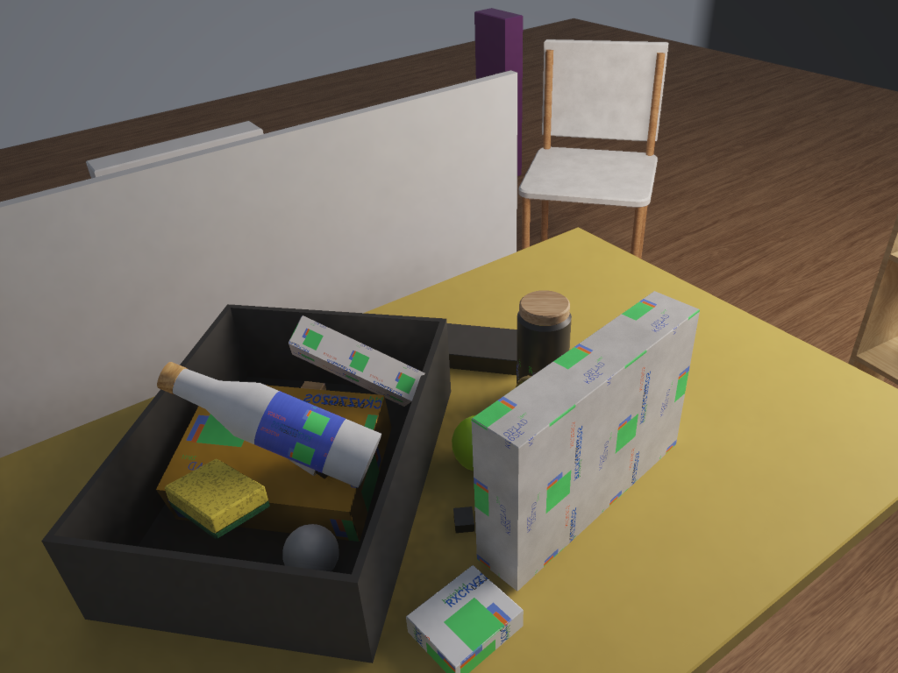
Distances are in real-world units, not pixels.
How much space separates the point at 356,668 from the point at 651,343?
1.383 ft

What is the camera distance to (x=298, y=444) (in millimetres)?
738

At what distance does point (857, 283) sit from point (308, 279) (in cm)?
230.6

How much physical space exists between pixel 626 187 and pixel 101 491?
2087 mm

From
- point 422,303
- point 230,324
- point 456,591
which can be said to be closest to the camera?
point 456,591

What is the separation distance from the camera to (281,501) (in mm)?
773

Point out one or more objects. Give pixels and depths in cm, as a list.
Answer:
- jar (541, 331): 88.7 cm

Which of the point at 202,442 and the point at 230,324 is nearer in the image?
the point at 202,442

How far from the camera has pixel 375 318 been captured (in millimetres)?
951

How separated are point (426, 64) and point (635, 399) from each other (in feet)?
17.062

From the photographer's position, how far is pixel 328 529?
0.795m

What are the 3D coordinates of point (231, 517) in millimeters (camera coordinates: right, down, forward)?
(-208, 173, 706)

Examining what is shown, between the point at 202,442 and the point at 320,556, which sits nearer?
the point at 320,556

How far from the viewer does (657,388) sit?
2.602 feet

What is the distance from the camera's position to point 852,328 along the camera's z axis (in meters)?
2.551

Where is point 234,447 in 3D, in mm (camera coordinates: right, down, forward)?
(-240, 124, 827)

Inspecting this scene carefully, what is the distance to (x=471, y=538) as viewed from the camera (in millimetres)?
803

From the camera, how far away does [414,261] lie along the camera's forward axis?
4.759ft
